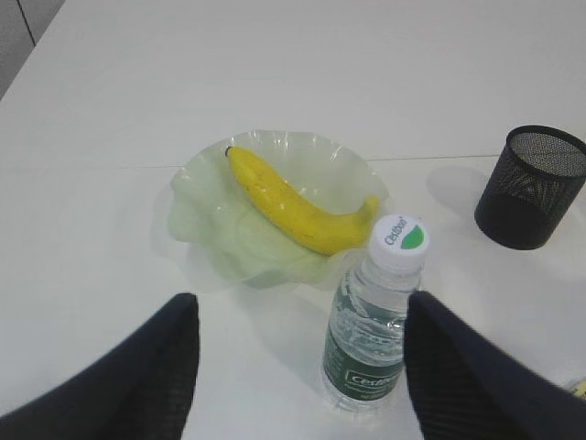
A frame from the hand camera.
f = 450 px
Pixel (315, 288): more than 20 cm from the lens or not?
Yes
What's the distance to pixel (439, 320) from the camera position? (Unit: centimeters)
10.0 cm from the camera.
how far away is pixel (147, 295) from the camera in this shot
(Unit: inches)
16.5 in or so.
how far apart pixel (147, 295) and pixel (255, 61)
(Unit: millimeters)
Roughly 464 mm in a straight line.
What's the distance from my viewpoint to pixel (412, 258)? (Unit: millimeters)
About 238 mm.
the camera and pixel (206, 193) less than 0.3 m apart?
No
